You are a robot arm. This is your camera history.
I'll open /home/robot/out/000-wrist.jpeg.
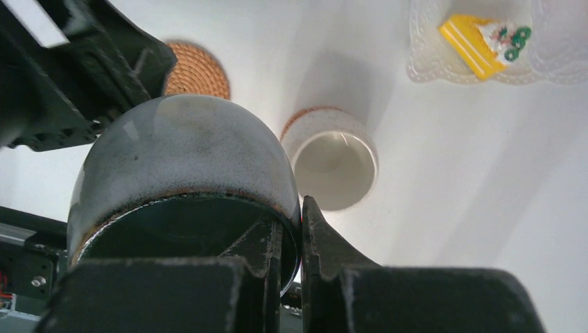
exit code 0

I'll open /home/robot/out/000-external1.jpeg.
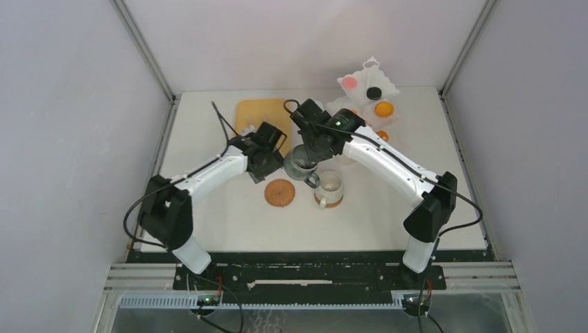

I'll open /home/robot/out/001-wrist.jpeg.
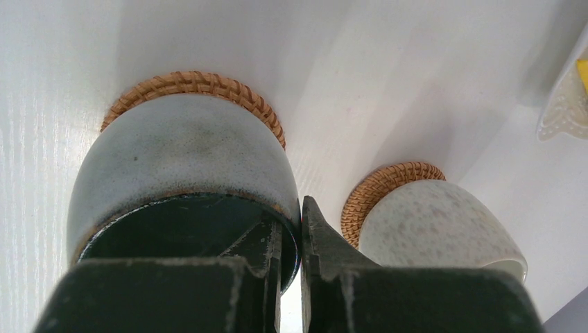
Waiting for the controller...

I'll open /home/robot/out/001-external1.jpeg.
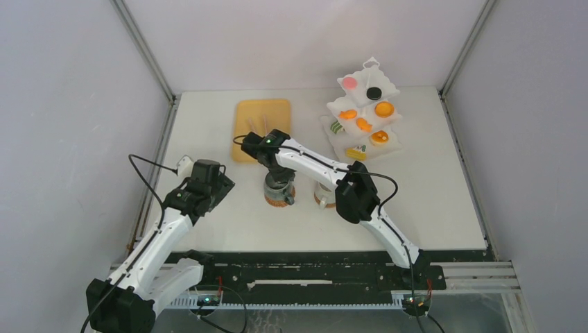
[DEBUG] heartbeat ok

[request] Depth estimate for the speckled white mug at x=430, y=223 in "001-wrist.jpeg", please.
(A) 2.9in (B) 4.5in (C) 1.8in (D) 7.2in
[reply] (D) 7.2in
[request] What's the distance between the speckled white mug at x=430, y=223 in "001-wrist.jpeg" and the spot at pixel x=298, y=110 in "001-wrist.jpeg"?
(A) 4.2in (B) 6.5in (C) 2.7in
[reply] (A) 4.2in
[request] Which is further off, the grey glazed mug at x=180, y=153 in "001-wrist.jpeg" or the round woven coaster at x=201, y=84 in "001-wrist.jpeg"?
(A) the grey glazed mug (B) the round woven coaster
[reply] (B) the round woven coaster
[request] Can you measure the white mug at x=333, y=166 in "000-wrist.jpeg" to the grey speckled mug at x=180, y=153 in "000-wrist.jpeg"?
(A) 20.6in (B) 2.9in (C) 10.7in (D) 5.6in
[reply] (C) 10.7in
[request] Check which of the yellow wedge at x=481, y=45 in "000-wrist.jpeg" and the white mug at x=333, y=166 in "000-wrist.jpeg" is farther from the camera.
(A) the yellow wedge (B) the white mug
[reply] (B) the white mug
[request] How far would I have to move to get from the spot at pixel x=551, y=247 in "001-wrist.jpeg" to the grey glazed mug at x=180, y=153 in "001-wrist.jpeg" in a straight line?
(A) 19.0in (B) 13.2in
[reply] (A) 19.0in
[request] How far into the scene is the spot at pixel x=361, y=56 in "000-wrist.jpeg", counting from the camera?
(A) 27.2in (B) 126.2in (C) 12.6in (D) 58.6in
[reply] (C) 12.6in
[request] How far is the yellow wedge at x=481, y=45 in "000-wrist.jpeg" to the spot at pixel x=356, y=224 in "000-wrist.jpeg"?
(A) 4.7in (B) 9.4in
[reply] (B) 9.4in
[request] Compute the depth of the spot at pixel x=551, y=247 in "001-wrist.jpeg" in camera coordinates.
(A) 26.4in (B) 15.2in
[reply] (B) 15.2in
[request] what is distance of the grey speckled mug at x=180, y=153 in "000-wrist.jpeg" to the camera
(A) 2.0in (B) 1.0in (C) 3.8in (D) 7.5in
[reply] (C) 3.8in
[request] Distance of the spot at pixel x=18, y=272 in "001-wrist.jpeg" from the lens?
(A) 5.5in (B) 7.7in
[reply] (B) 7.7in
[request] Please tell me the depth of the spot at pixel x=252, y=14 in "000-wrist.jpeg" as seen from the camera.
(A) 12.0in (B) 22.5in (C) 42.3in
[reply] (A) 12.0in
